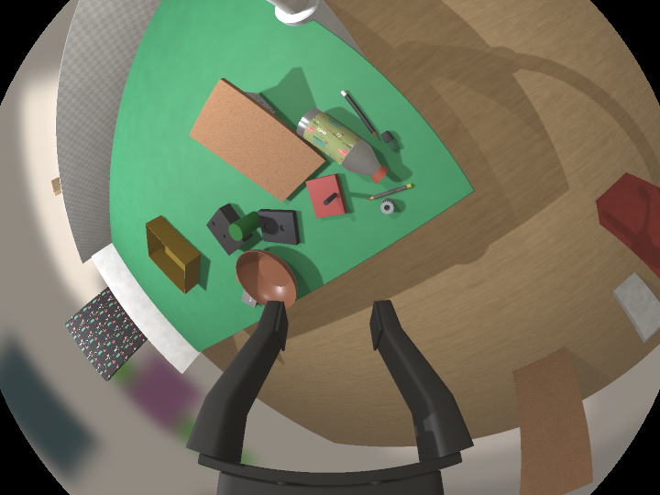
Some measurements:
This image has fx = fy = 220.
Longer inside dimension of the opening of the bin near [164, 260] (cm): 23.6
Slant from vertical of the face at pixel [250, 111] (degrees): 67
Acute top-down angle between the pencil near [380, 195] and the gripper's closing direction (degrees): 26
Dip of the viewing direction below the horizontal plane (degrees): 55
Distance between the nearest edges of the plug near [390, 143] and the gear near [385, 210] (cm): 8.6
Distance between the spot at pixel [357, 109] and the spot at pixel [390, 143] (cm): 8.0
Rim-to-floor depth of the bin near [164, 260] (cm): 7.2
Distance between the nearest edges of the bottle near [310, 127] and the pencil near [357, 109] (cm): 2.0
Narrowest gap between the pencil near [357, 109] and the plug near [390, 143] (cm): 0.7
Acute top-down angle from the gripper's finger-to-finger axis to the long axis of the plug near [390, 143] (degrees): 55
